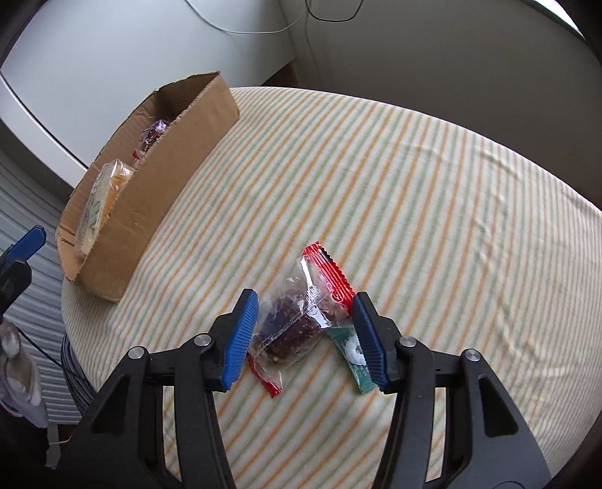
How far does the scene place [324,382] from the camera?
4.51 inches

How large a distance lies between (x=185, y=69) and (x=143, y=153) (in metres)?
0.24

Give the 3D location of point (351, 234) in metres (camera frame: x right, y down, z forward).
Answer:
(0.032, -0.002, 0.150)

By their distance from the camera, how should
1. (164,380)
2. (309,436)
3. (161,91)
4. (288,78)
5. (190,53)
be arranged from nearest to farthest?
(164,380) < (309,436) < (161,91) < (190,53) < (288,78)

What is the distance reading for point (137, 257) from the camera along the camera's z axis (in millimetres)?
182

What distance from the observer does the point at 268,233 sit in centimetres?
16.5

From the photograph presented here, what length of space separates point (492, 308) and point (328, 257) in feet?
0.38

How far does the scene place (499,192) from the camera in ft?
0.43

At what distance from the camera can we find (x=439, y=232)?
0.14 metres

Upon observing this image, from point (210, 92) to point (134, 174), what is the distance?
0.352 ft

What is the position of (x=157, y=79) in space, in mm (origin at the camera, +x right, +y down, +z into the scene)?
(-268, -291, 290)

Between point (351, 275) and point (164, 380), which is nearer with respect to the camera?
point (164, 380)

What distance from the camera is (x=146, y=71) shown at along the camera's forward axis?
0.26m

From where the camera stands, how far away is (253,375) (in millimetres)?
124

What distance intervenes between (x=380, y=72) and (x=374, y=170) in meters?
0.50

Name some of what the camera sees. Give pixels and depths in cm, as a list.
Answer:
- striped table (433,188): 14.8 cm
- small green candy packet (354,354): 11.6 cm
- cardboard box (162,188): 18.3 cm

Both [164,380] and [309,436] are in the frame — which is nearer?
[164,380]

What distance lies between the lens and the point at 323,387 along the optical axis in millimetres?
114
